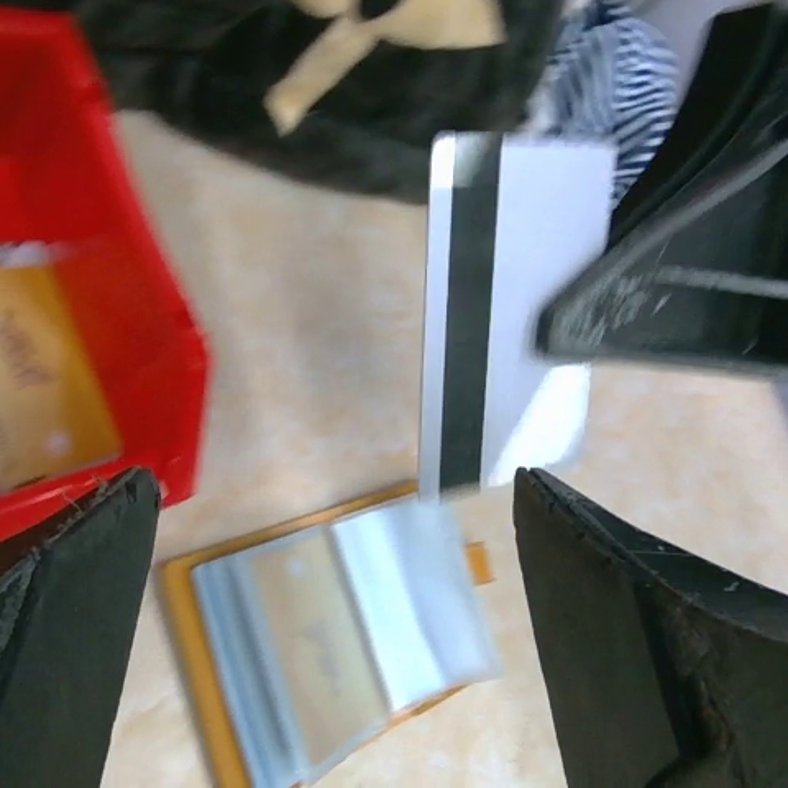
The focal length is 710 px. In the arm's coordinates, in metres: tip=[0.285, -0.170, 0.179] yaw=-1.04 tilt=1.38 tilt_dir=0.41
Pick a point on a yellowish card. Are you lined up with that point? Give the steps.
Yellowish card: at (28, 394)
Going straight down, the gripper lands at: (116, 604)
Error right in the image ≈ -0.046 m
Error up in the image ≈ 0.074 m
Image right, in the arm's axes = (cos(yaw), sin(yaw)) = (cos(-1.04), sin(-1.04)) = (0.506, -0.862)
Image up, in the arm's axes = (-sin(yaw), cos(yaw)) = (0.862, 0.506)
Move = error right × image right + error up × image up = -0.046 × (0.506, -0.862) + 0.074 × (0.862, 0.506) = (0.041, 0.077) m
Target = tip + move = (0.285, -0.170) + (0.041, 0.077) = (0.326, -0.093) m
Length of the move = √(0.041² + 0.077²) = 0.087 m
Lined up (within 0.02 m)? 0.087 ≥ 0.02, so no
